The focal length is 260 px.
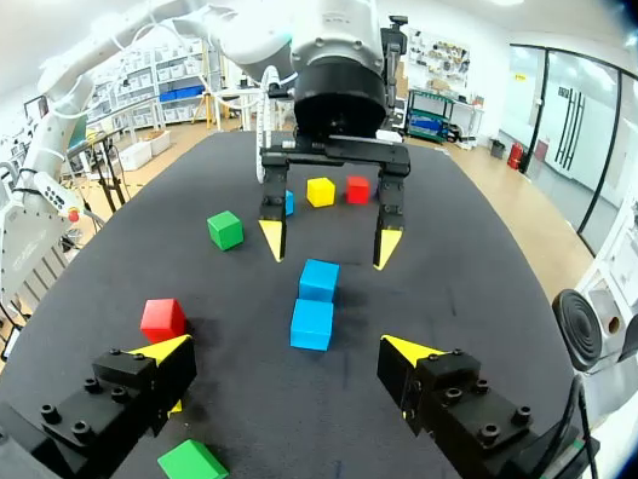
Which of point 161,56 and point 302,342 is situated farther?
point 161,56

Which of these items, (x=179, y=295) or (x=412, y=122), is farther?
(x=412, y=122)

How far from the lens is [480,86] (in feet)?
10.99

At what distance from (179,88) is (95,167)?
2.23 m

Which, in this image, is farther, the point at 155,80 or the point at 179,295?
the point at 155,80

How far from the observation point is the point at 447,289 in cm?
25.6

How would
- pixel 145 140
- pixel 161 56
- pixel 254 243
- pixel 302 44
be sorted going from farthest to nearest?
pixel 161 56 → pixel 145 140 → pixel 254 243 → pixel 302 44

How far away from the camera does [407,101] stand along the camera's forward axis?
11.216 ft

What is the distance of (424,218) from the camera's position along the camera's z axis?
363 millimetres

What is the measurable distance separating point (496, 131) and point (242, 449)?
554.8 cm

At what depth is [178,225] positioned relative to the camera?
0.31m

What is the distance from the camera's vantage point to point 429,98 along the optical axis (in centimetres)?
346.2

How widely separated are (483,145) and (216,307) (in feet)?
17.61

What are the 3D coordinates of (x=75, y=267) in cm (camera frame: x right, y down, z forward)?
(-33.0, 3.5, 22.9)

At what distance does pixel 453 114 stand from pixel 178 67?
15.784 ft

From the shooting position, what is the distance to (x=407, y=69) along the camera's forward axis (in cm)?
340.2

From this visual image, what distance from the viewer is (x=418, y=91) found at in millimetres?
3329

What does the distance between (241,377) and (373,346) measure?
0.11 metres

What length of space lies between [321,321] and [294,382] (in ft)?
0.17

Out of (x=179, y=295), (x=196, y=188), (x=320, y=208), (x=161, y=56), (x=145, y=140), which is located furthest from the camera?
(x=161, y=56)

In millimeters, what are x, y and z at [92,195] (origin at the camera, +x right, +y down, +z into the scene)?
(-2368, -510, 1889)

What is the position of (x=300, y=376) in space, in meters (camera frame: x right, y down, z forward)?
(-0.012, 0.105, 0.176)

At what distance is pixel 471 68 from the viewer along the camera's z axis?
3.18 metres
